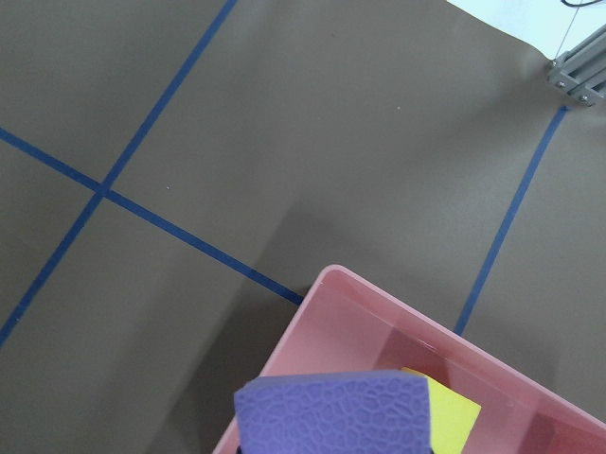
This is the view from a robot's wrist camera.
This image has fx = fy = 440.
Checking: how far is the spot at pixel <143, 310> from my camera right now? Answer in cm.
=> Maybe 44.2 cm.
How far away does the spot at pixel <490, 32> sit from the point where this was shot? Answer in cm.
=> Roughly 52.9 cm.
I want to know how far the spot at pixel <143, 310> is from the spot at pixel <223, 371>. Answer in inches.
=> It comes to 4.0 in.
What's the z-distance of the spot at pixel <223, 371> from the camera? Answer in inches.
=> It's 17.3 in away.
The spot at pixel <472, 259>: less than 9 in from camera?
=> no
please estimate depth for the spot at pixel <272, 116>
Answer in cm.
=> 48.6 cm, roughly.
